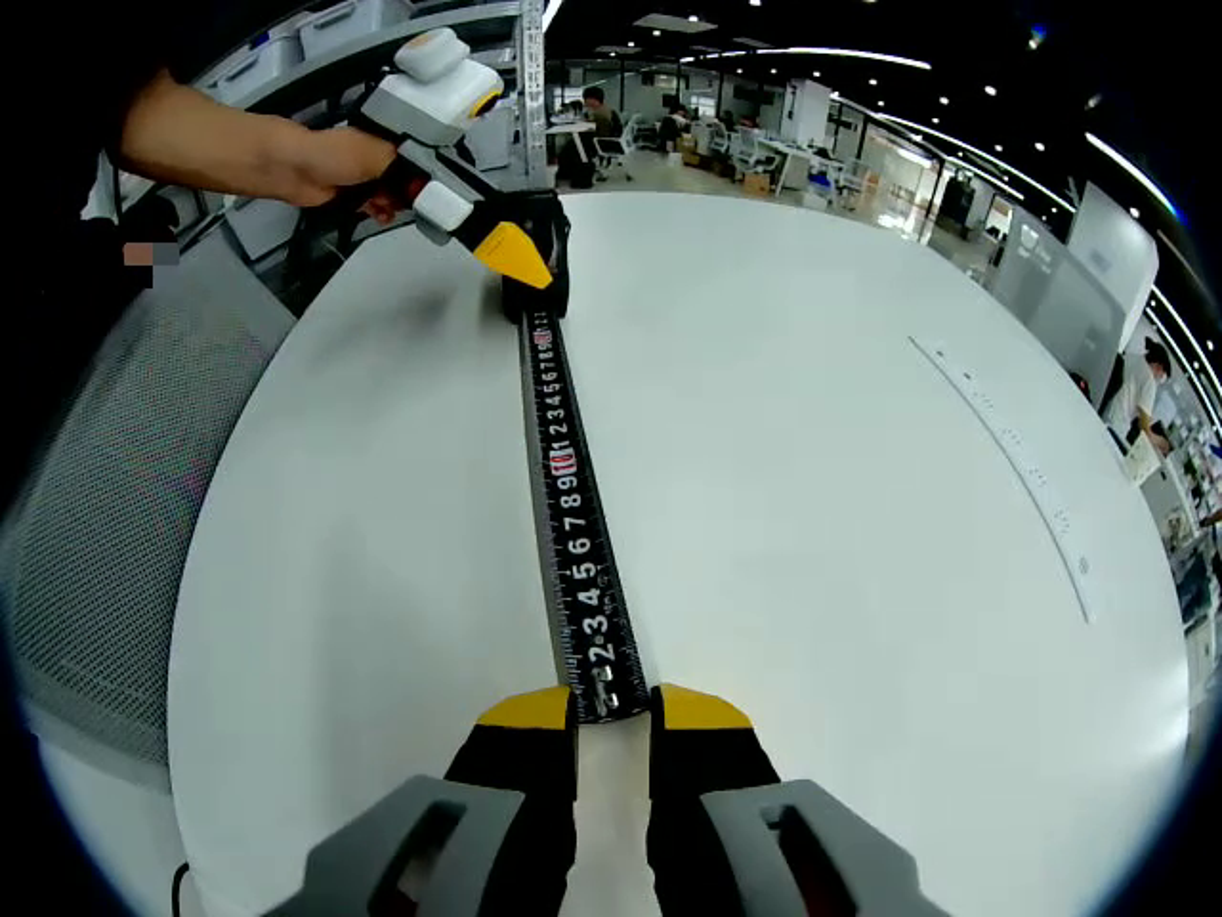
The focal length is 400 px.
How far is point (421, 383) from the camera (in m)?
0.215
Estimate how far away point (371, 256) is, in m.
0.376
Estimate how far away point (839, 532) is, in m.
0.163
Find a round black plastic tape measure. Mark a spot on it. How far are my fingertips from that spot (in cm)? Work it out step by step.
Where the fingertips would meet: pixel (627, 673), depth ≈ 12.5 cm
Round black plastic tape measure: pixel (592, 629), depth ≈ 12.2 cm
Ahead = object depth - fingertip depth = 12.2 - 12.5 = -0.3 cm
Right of the fingertips ≈ -1.1 cm
Down from the fingertips ≈ -1.8 cm
Total distance = √(ahead² + right² + down²) = √((-0.3)² + (-1.1)² + (-1.8)²) = 2.1 cm
